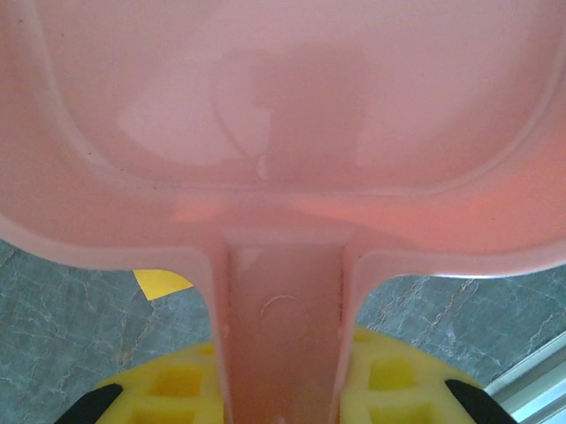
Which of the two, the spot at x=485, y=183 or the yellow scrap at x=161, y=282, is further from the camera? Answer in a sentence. Checking the spot at x=485, y=183 against the yellow scrap at x=161, y=282, the farther from the camera turns out to be the yellow scrap at x=161, y=282.
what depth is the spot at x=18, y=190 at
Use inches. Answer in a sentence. In this image, the depth of the spot at x=18, y=190 is roughly 2.6 in.
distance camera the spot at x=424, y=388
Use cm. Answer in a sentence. The distance from the camera to the spot at x=424, y=388 is 6.1 cm.
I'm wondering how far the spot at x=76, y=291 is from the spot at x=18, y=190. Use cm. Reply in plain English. Straight-line distance, the spot at x=18, y=190 to the spot at x=76, y=291: 18.8 cm.
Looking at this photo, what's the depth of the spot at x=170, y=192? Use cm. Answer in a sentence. Along the camera's viewing axis, the spot at x=170, y=192 is 8.3 cm out.
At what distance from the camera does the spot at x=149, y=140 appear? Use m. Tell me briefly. The spot at x=149, y=140 sits 0.084 m from the camera.
